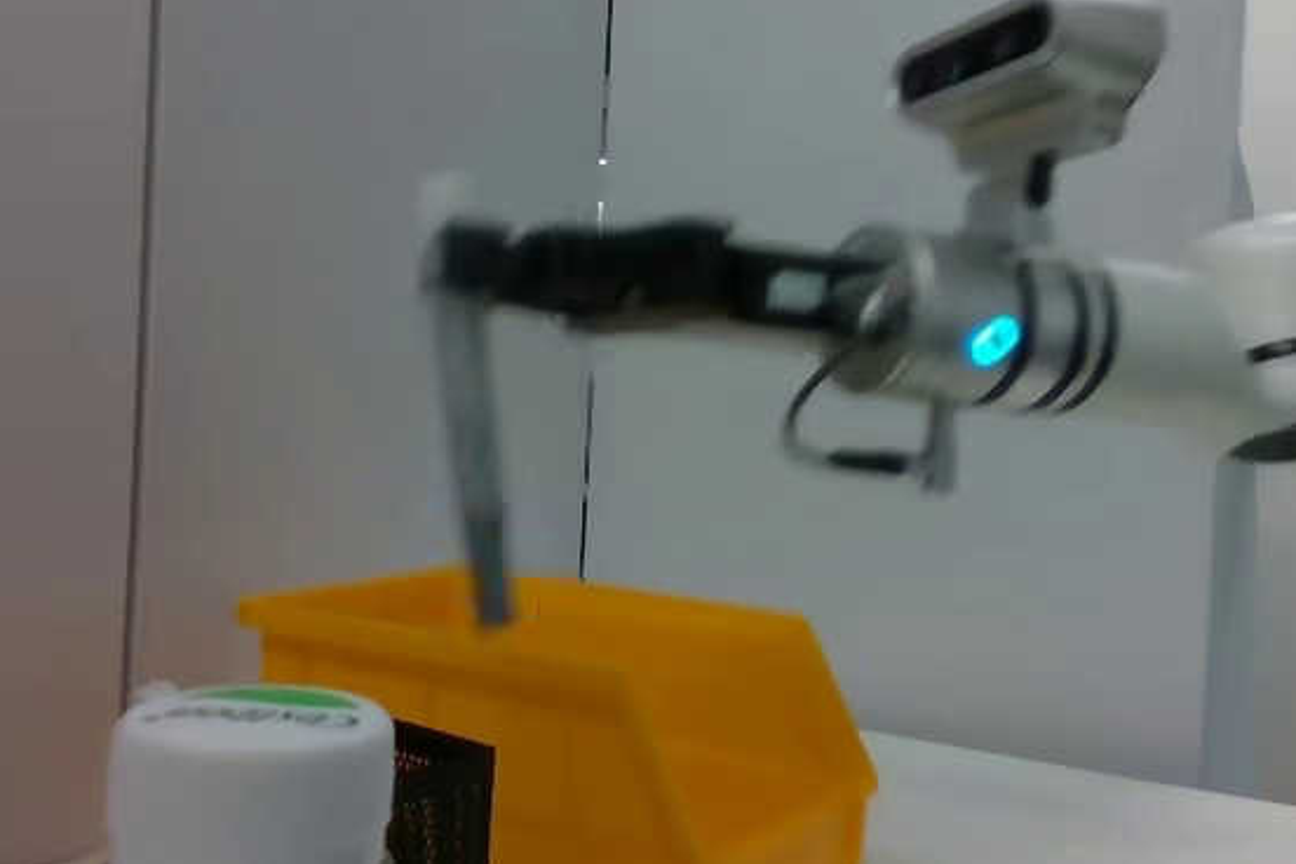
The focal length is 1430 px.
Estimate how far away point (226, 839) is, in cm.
15.3
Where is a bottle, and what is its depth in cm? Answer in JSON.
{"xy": [247, 790], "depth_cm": 15.4}
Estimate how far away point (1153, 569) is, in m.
0.859
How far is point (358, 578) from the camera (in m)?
0.774
